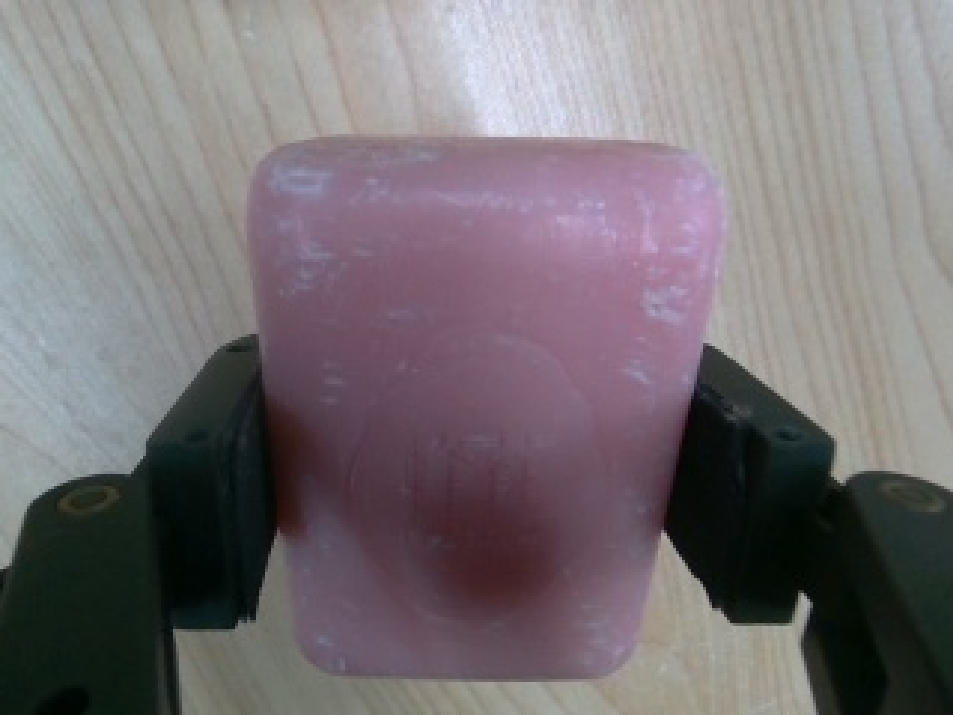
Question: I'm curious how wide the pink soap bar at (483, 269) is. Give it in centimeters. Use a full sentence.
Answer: To grasp the pink soap bar at (483, 269), the gripper must open about 4.2 centimeters.

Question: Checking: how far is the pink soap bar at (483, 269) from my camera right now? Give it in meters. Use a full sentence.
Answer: From where the picture was taken, the pink soap bar at (483, 269) is about 0.058 meters away.

